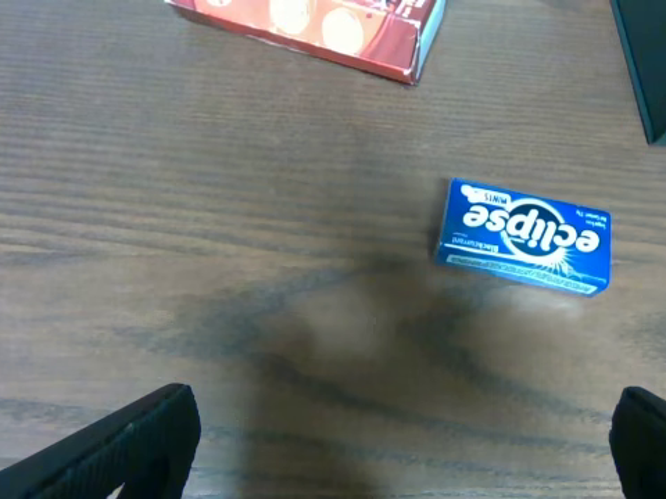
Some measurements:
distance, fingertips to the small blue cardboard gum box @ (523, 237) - 12 cm
